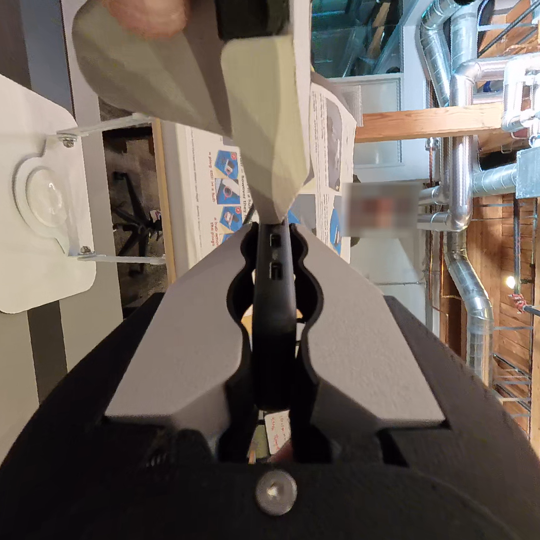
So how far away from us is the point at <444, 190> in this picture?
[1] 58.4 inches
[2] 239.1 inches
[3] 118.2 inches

[3] 118.2 inches

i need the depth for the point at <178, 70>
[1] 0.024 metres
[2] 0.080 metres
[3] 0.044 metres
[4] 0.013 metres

[2] 0.080 metres

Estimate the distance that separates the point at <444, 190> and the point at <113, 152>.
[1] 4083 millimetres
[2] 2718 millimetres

[2] 2718 millimetres

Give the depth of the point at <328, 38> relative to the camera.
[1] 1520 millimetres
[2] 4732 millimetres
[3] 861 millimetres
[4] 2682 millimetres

[2] 4732 millimetres

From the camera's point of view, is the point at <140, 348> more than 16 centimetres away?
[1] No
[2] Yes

[1] No

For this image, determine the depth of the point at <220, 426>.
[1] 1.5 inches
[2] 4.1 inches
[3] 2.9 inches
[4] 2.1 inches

[3] 2.9 inches

